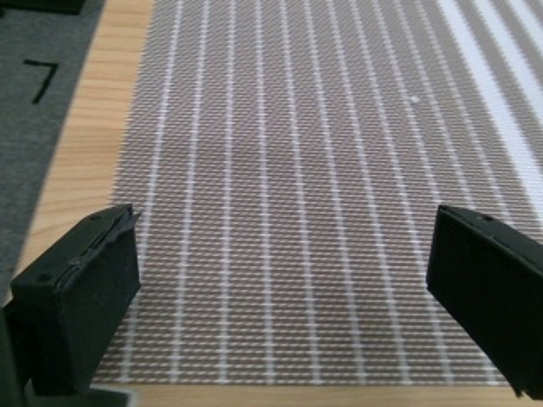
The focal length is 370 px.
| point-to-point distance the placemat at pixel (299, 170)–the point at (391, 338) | 6.2 cm |
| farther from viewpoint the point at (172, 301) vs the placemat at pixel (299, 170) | the placemat at pixel (299, 170) |
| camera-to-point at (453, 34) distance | 19.4 cm |
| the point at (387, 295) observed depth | 11.5 cm |
